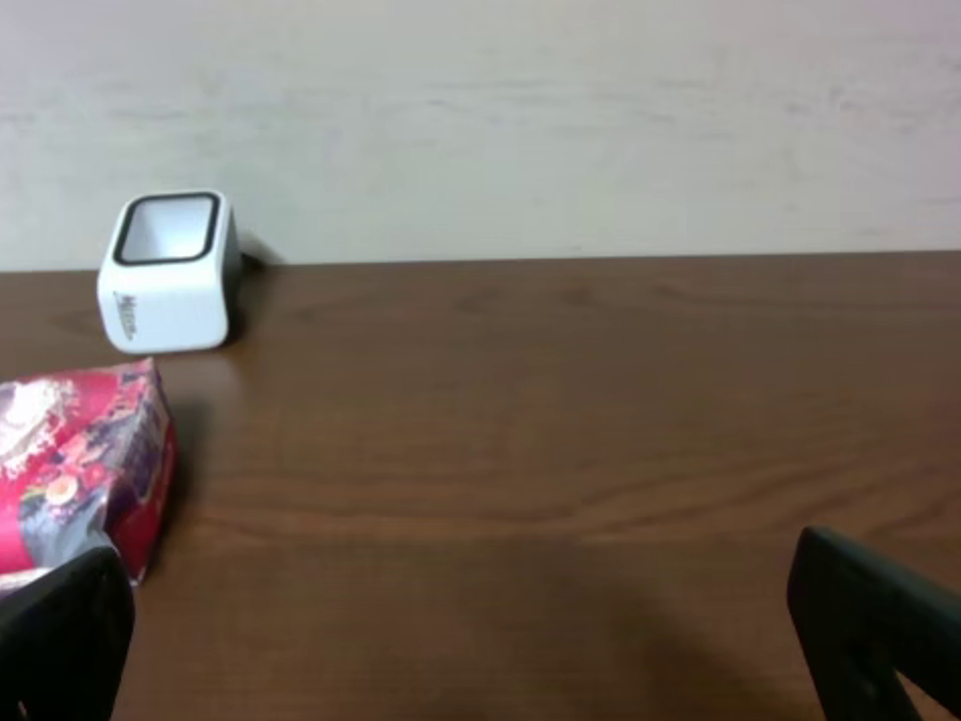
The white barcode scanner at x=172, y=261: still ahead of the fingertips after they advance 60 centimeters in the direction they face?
no
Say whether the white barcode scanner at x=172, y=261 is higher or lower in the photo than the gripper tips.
higher
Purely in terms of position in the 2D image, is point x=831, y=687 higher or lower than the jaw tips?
lower
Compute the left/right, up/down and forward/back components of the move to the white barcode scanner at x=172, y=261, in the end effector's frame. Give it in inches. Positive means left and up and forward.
7.8, -2.3, 15.0
